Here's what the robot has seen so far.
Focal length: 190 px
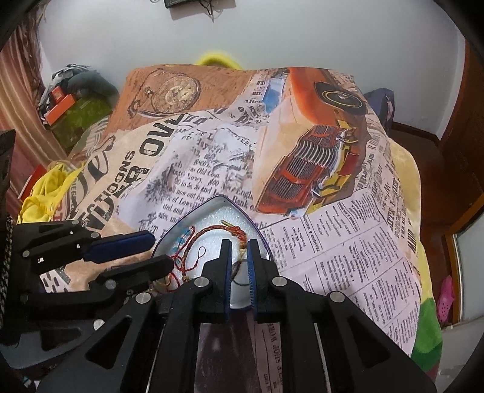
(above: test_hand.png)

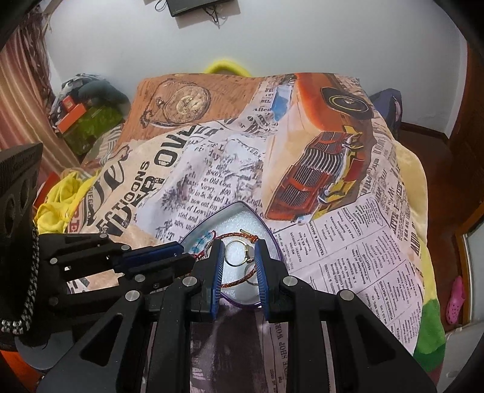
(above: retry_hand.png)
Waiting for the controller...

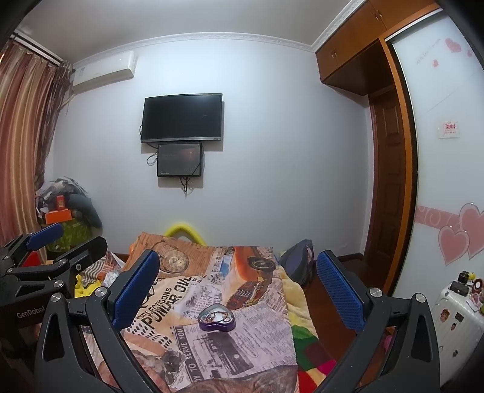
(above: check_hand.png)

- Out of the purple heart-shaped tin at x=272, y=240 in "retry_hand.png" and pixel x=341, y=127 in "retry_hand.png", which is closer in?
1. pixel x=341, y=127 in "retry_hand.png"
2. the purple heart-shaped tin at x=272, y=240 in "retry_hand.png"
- 2.
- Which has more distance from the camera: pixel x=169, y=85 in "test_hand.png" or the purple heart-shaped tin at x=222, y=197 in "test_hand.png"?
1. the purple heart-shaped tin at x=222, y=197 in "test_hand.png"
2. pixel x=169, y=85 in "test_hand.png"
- 2.
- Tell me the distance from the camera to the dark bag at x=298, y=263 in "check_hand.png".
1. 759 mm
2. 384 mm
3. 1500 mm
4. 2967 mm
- 3.
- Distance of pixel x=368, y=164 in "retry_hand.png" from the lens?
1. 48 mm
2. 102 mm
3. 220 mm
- 3.
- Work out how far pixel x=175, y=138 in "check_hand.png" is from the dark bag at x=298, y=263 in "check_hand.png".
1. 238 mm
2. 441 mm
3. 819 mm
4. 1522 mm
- 4.
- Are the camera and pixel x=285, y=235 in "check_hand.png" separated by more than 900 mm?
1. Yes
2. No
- 1.
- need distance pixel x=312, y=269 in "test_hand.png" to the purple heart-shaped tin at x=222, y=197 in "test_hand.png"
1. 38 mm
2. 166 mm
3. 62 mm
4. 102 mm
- 4.
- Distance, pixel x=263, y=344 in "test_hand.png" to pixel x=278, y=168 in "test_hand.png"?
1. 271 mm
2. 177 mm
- 2.
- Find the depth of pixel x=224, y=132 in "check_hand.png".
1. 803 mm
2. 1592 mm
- 2.
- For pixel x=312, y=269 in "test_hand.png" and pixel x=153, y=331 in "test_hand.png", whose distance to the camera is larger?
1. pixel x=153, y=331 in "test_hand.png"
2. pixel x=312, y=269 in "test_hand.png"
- 2.
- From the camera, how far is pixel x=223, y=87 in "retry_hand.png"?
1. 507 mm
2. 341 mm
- 1.
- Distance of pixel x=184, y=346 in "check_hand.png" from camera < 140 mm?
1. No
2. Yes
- 1.
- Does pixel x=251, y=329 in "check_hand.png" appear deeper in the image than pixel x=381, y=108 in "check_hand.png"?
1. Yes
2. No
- 2.
